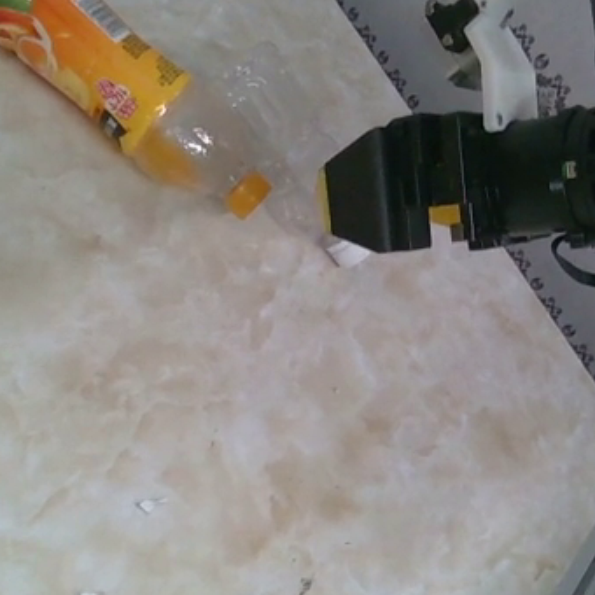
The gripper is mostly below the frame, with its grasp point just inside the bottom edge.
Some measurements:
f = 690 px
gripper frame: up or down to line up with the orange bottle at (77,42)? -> up
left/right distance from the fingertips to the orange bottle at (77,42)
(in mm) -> left 141 millimetres
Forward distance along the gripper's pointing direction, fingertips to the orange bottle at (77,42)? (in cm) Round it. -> 35 centimetres
